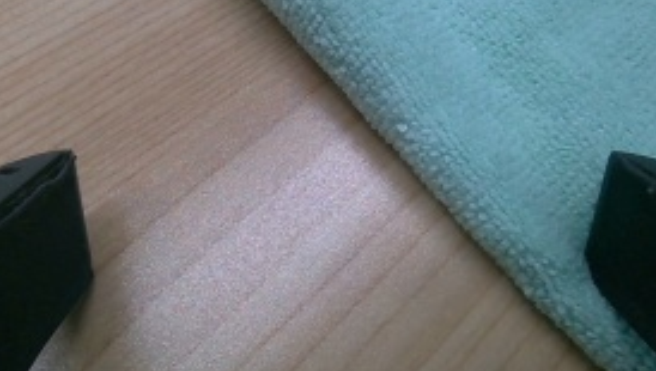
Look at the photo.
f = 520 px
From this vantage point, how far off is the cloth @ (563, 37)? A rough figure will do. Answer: around 104 millimeters
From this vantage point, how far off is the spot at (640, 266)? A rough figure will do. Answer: around 77 millimeters
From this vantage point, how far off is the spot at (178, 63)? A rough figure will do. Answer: around 112 millimeters
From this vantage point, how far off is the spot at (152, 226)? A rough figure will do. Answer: around 98 millimeters
